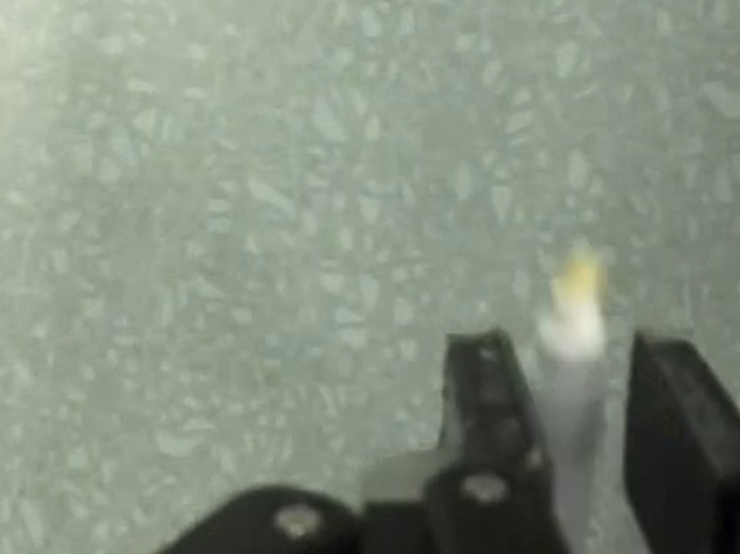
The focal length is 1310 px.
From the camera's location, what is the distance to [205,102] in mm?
217

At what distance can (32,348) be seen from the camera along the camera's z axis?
9.06 inches

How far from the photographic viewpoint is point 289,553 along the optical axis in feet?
0.38

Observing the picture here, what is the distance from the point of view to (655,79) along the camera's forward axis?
0.22 meters

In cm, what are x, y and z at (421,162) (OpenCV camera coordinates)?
(0.9, -1.9, 22.2)

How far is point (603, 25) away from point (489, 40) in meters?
0.02

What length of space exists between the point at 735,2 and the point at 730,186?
0.03 m

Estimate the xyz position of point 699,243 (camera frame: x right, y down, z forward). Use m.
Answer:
(0.057, -0.006, 0.227)

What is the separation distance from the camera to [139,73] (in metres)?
0.22

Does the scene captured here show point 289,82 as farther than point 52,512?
No

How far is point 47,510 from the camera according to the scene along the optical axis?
23.9 cm

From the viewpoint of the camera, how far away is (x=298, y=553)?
115 millimetres

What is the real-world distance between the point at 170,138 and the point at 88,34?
0.02 metres

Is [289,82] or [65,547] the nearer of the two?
[289,82]

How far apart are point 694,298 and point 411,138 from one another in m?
0.06

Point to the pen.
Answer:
(571,407)

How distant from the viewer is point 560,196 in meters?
0.22
